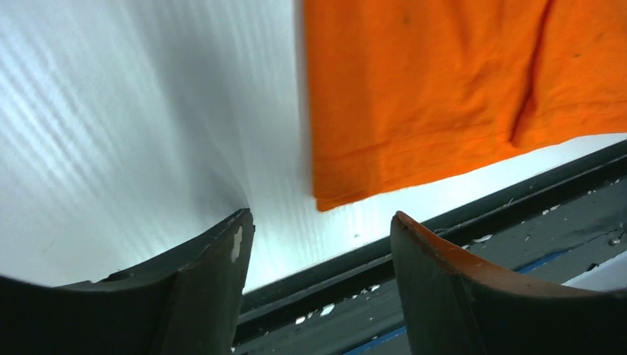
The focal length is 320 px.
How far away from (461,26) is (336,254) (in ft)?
0.43

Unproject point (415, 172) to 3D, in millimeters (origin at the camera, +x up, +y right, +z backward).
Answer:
(3, 52, -171)

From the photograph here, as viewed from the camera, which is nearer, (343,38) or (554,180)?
(343,38)

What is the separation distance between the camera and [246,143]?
13.3 cm

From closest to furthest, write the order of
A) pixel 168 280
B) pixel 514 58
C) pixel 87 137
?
pixel 168 280 < pixel 87 137 < pixel 514 58

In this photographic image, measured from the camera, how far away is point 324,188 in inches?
6.12

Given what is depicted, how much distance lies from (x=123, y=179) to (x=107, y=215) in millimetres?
18

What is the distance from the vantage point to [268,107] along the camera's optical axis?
0.420ft

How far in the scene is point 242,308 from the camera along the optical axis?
183 millimetres

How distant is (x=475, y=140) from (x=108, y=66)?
0.17m

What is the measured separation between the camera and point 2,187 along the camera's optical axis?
0.11 meters

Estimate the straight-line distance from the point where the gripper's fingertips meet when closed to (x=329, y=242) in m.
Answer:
0.04

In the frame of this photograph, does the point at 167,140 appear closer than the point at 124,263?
Yes

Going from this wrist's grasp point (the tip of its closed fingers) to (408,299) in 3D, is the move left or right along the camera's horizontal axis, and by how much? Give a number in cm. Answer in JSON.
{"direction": "right", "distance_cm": 3.2}

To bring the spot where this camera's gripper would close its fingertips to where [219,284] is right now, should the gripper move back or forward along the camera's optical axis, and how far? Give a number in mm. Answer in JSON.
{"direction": "back", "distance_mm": 48}

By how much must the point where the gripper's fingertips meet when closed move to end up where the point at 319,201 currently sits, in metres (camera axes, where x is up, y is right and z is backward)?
(0.007, 0.000, -0.010)

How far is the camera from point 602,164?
0.814 ft

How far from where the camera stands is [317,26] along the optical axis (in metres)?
0.12

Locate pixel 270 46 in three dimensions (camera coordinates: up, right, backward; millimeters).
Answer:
(48, -18, -117)

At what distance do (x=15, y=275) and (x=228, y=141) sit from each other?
99 mm

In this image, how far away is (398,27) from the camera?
0.423ft

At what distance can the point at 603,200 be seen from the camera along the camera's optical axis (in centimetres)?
26.7

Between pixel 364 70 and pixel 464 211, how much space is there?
0.434 feet

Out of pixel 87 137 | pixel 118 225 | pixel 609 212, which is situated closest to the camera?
pixel 87 137

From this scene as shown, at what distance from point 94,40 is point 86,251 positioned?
0.279ft

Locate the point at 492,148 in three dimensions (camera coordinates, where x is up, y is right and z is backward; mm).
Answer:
(17, 100, -183)

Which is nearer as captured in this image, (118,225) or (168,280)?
(168,280)
